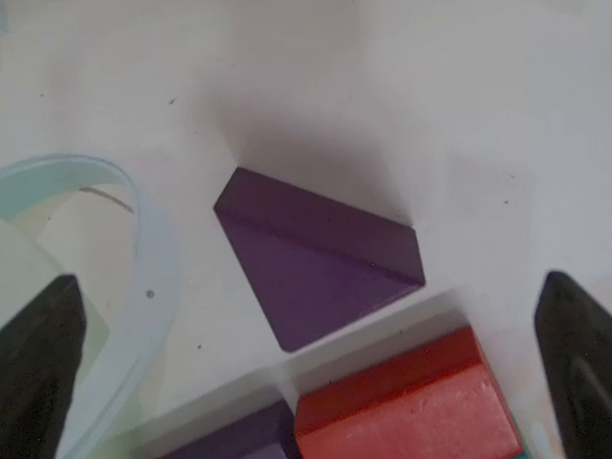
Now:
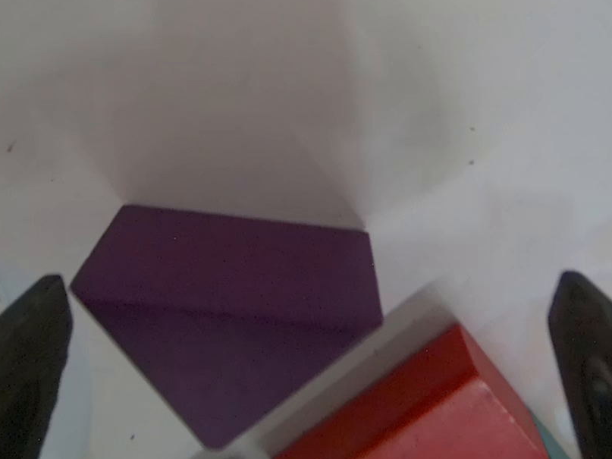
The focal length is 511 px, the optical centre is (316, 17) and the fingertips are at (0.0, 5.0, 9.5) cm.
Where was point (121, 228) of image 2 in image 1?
[238, 180]
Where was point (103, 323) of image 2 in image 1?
[227, 233]
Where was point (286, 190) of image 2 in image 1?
[359, 185]
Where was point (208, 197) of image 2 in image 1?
[300, 176]
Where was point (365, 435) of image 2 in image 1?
[383, 390]
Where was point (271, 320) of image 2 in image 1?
[351, 265]
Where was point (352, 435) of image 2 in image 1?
[371, 388]
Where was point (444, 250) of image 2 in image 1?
[471, 263]
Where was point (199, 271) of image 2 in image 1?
[297, 222]
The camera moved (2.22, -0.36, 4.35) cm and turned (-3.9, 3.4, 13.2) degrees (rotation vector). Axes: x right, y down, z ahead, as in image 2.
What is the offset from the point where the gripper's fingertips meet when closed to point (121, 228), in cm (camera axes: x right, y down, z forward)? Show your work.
In image 1: (238, 180)
Lens distortion: small
Corrected for the turn = (238, 180) rotated by (3.9, -3.4, -13.2) degrees = (244, 161)
Parallax in x = 244 - 121 = 123 px
Pixels from centre = 244 - 316 = -72 px
Depth = (focal length * move right - pixels from centre * move ahead) / parallax = (511 * 2.22 - (-72) * 4.35) / 123 = (1134.42 - (-313.2)) / 123 = 1447.62 / 123 = 11.8 cm
Right of the camera: about -4.5 cm
Down from the camera: about 4.5 cm
Offset = (right, down, depth) - fingertips = (-4.5, 4.5, 11.8) - (0.0, 5.0, 9.5) = (-4.5, -0.5, 2.3) cm
Would the fingertips close on that exact spot? no
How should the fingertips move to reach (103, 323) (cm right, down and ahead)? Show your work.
In image 1: (227, 233)
Lens distortion: small
Corrected for the turn = (227, 233) rotated by (3.9, -3.4, -13.2) degrees = (246, 213)
Parallax in x = 246 - 103 = 143 px
Pixels from centre = 246 - 316 = -70 px
Depth = (focal length * move right - pixels from centre * move ahead) / parallax = (511 * 2.22 - (-70) * 4.35) / 143 = (1134.42 - (-304.5)) / 143 = 1438.92 / 143 = 10.1 cm
Right of the camera: about -4.2 cm
Down from the camera: about 5.7 cm
Offset = (right, down, depth) - fingertips = (-4.2, 5.7, 10.1) - (0.0, 5.0, 9.5) = (-4.2, 0.7, 0.6) cm
Would the fingertips close on that exact spot? maybe
